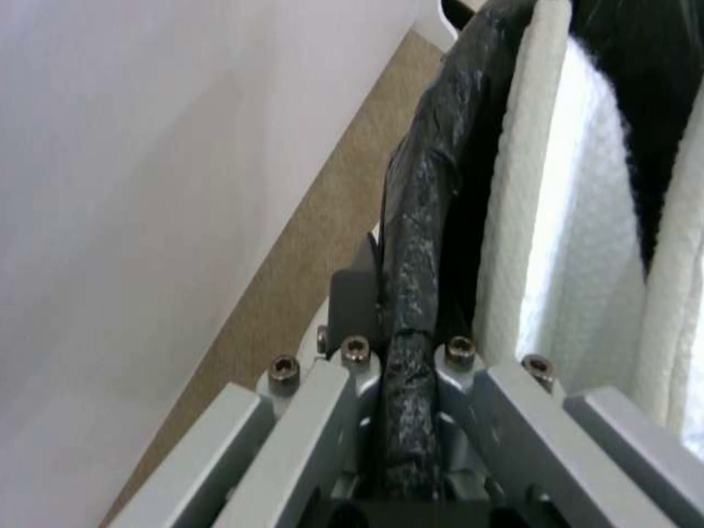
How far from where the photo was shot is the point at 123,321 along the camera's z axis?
31.6 centimetres

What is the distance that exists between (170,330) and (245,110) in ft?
0.642

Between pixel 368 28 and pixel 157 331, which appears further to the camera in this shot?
pixel 368 28

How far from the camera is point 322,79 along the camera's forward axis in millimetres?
499

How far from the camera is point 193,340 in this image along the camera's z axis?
44.7 centimetres

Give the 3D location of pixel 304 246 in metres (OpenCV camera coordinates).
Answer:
(-0.077, -0.021, 0.578)

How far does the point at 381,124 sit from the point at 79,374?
1.896ft

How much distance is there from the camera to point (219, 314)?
19.08 inches

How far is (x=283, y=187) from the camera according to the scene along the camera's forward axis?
1.702 feet

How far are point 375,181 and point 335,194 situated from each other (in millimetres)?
82

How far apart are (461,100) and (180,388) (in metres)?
0.453

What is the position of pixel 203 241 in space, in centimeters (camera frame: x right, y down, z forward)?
(-15.8, -1.8, 38.3)

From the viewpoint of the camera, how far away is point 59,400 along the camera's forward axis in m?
0.284

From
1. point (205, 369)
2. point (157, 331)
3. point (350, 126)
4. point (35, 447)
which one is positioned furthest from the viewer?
point (350, 126)

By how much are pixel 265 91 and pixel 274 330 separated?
0.824 ft

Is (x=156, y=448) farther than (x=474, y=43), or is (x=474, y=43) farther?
(x=156, y=448)

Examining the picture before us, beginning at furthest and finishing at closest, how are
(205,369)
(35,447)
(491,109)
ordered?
(205,369) → (35,447) → (491,109)

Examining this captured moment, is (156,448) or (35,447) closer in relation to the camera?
(35,447)

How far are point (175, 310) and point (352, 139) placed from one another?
415 millimetres

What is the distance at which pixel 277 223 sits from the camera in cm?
55.1

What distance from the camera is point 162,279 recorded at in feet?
1.123

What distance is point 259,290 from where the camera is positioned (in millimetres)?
535

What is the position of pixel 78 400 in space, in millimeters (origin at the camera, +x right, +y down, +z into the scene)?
(-234, 87, 305)
